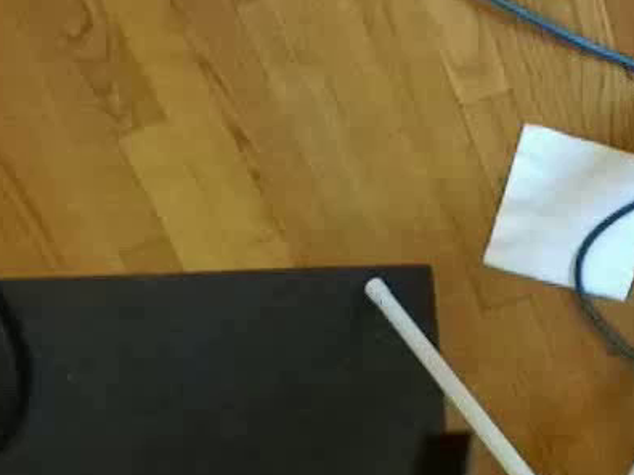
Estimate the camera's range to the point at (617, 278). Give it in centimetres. Estimated at 125.7 cm.
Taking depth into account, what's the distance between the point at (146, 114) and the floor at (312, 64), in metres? I get 0.180 m.
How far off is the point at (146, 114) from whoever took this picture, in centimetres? About 127.9 cm from the camera.
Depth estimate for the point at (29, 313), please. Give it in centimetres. Looks like 139.0 cm.
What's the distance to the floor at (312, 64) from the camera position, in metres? It's 1.227 m away.
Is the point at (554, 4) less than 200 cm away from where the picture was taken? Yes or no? yes
